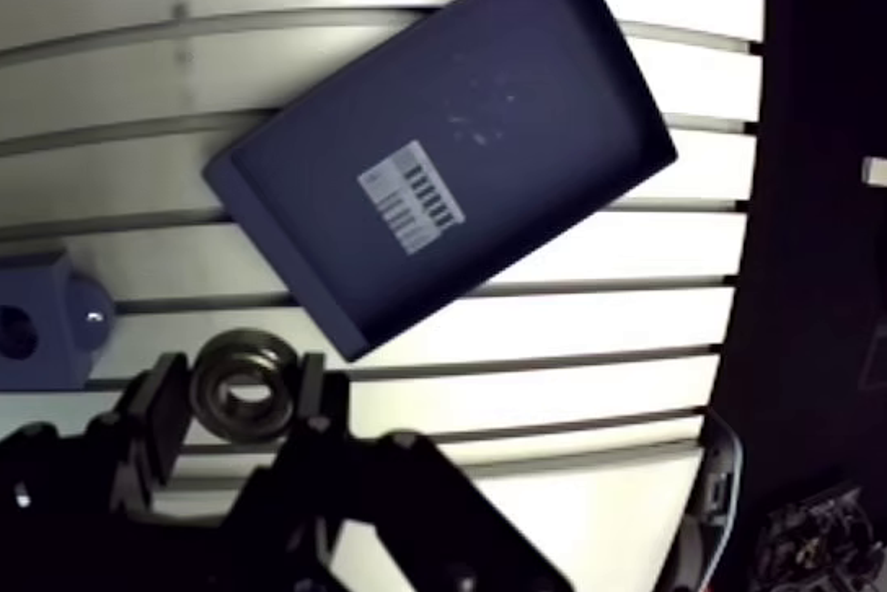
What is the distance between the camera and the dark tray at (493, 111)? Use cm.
30.0 cm
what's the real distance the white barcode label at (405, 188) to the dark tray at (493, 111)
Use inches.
2.4 in
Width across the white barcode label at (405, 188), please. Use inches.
1.4 in
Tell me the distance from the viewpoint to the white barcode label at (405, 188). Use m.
0.313 m
